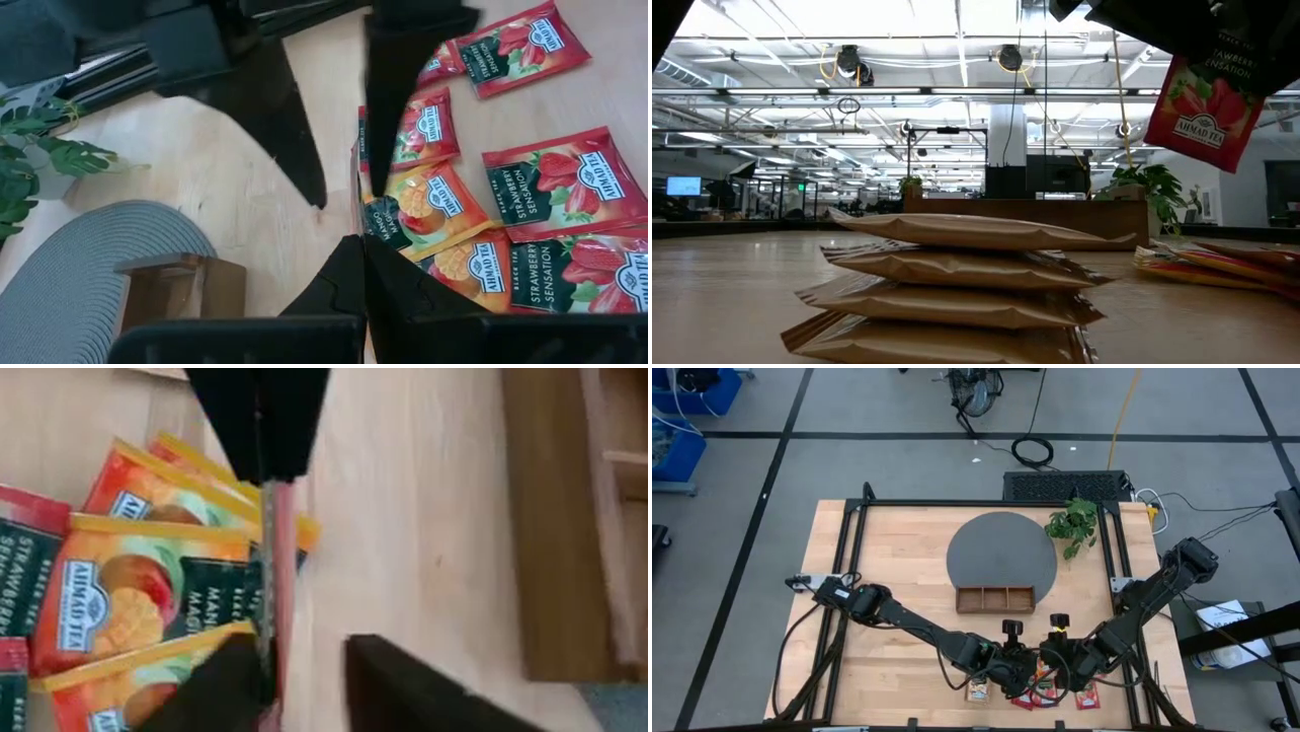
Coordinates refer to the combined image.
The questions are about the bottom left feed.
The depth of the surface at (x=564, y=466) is 0.231 m.
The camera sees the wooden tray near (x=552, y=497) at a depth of 0.236 m.
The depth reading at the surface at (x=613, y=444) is 0.278 m.
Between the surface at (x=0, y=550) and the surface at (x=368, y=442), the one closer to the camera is the surface at (x=0, y=550).
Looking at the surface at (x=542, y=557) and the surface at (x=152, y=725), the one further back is the surface at (x=542, y=557).
